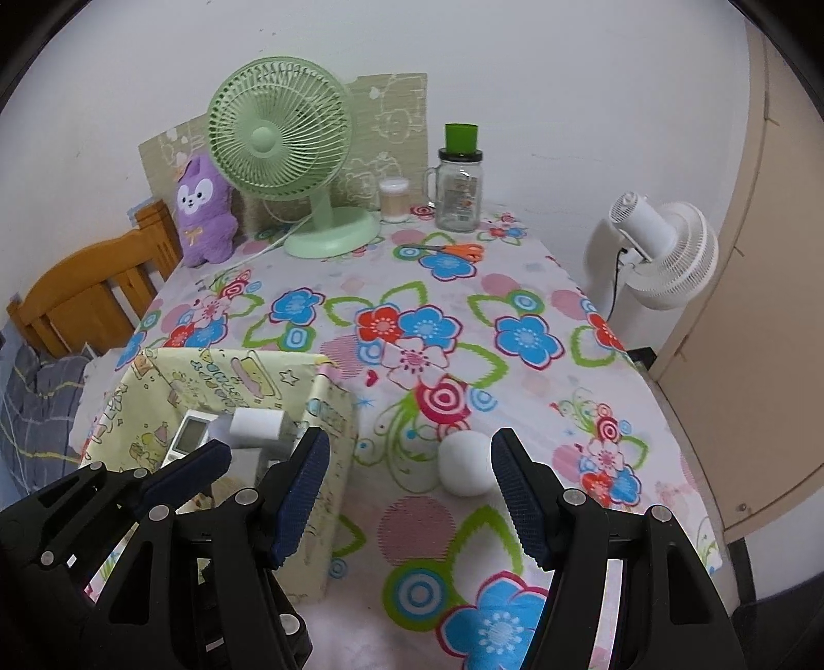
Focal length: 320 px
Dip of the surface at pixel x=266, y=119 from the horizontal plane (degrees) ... 83
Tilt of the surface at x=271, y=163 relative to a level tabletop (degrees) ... 75
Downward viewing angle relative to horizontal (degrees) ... 44
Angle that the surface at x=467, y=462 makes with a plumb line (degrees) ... 87
